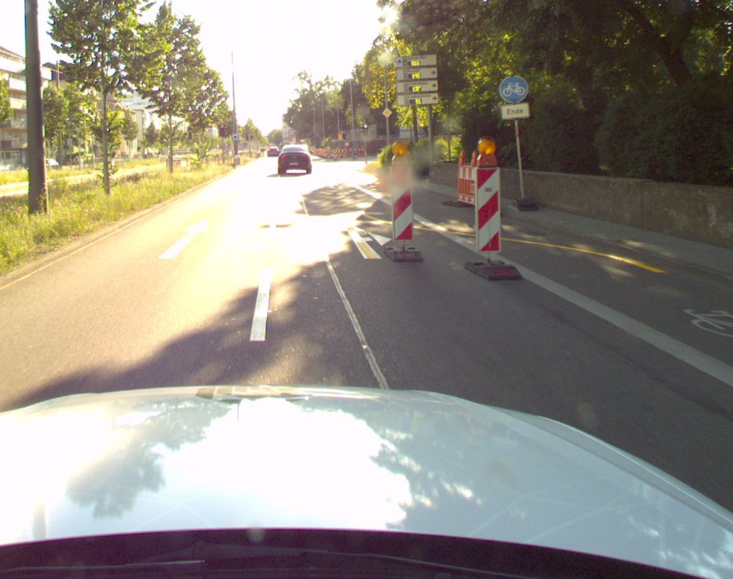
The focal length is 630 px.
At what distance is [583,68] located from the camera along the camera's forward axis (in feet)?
57.0

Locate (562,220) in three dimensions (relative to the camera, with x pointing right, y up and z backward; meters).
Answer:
(3.48, 1.33, -12.74)

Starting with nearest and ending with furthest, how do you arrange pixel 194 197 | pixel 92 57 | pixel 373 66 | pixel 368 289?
1. pixel 368 289
2. pixel 92 57
3. pixel 194 197
4. pixel 373 66

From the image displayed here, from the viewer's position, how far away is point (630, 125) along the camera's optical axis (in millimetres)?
13325

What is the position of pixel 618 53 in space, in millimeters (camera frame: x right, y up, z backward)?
(5988, 5698, -16060)

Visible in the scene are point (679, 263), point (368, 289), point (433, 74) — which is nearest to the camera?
point (368, 289)

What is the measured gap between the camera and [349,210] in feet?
50.9

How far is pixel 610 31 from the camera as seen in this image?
14889 millimetres

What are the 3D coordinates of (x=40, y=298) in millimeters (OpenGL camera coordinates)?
(-3432, -159, -6290)

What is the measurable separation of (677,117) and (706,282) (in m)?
5.14

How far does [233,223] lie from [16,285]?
6279 millimetres

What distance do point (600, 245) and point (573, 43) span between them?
8.57 m

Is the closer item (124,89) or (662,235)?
(662,235)

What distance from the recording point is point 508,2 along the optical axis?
1421cm

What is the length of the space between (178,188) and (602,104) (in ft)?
41.8

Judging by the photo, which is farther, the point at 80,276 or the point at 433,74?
the point at 433,74

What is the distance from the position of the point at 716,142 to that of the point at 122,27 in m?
12.6

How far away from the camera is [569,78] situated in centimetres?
1712

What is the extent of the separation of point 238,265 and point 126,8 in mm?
10137

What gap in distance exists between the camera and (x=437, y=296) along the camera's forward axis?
22.8 feet

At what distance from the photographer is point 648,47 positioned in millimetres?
15410

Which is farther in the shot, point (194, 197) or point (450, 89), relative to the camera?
point (450, 89)

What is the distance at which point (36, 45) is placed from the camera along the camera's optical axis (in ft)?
34.2
